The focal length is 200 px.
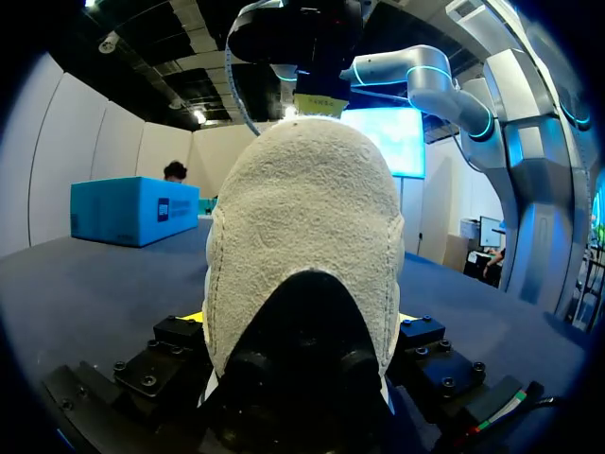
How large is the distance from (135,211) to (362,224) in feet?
1.355

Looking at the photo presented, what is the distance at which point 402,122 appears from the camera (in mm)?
1367

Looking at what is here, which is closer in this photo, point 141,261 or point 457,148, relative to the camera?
point 141,261

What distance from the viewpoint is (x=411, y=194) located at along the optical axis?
2.215 metres

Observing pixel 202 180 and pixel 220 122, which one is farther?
pixel 220 122

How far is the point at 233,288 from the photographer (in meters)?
0.047

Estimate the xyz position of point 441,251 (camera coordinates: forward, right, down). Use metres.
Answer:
(2.497, 2.157, 0.296)

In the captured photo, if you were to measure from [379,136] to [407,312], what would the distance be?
170.3cm

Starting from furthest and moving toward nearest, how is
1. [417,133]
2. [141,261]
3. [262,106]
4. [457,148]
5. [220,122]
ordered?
[220,122] > [262,106] > [457,148] > [417,133] > [141,261]

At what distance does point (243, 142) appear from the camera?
2290 millimetres

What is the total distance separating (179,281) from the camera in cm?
20.6

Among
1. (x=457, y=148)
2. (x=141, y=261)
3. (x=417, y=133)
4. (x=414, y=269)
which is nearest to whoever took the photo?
(x=141, y=261)

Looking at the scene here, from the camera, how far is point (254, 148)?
0.159 feet

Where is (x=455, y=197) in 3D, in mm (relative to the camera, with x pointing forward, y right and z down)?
(2367, 2370, -530)

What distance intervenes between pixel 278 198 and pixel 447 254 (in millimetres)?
3307

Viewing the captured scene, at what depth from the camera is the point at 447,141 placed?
7.927 ft

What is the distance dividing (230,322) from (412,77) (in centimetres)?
55.4

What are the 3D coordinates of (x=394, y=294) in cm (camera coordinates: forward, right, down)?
(5.1, 2.7, 1.8)

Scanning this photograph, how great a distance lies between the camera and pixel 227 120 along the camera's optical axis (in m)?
4.317

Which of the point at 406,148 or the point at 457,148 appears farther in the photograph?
the point at 457,148

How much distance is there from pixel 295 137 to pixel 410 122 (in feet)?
5.995

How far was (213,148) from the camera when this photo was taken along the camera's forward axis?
2.353 m

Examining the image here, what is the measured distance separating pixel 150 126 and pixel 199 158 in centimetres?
90.0
